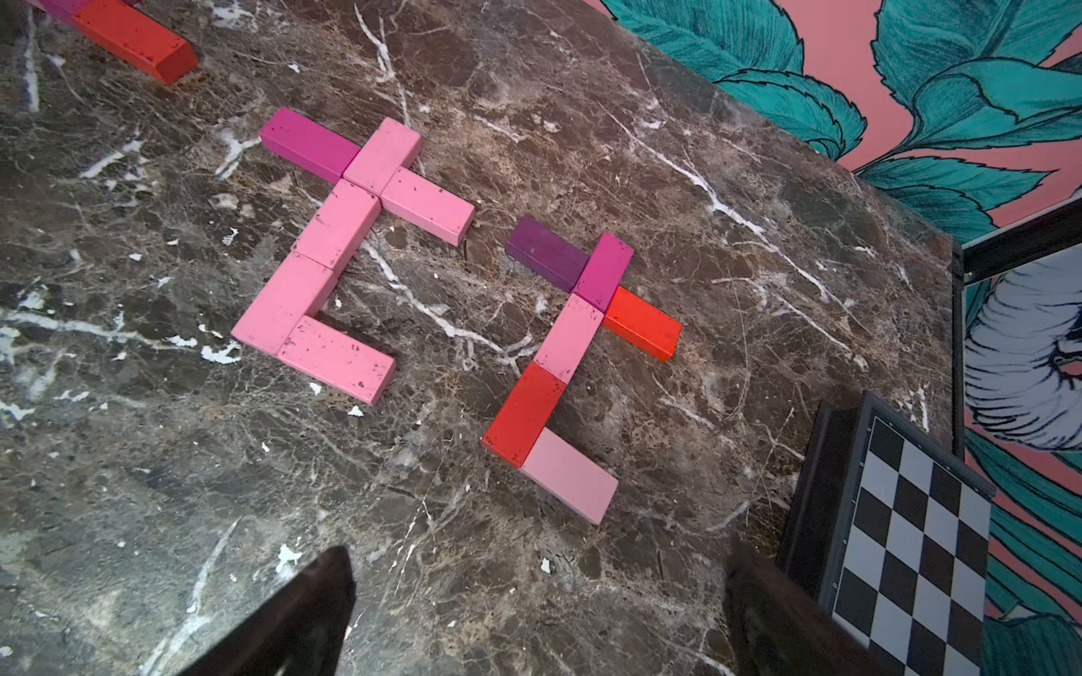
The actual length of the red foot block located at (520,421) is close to 6 centimetres.
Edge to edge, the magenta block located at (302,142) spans 3 centimetres.
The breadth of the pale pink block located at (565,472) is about 3 centimetres.
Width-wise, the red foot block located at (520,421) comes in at 3 centimetres.
